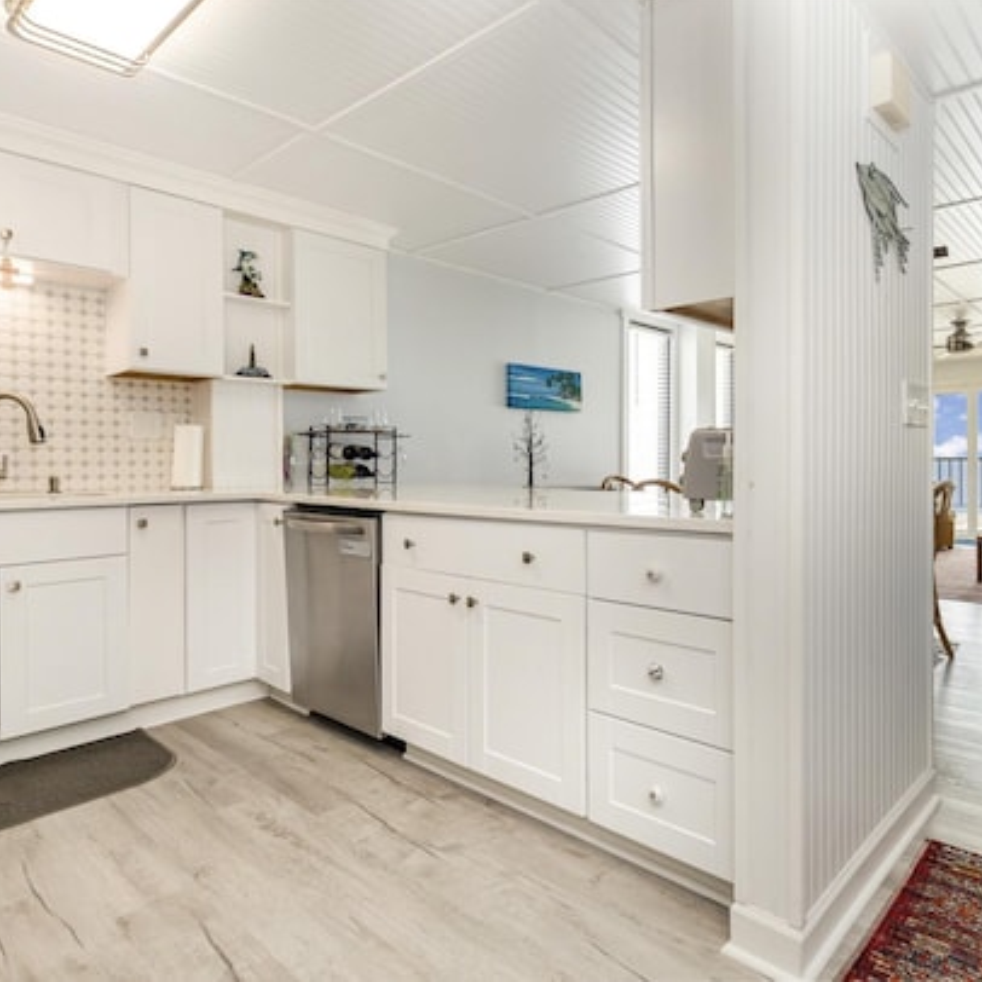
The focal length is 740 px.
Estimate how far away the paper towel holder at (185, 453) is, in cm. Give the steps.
Edges: (187, 424), (186, 490)
Physical size ≈ 30.0 cm
Size in the image = sqrt((187 - 186)^2 + (490 - 424)^2) = 66 px
Depth = focal length * physical size / size in the image = 740 * 30.0 / 66 = 336.4 cm
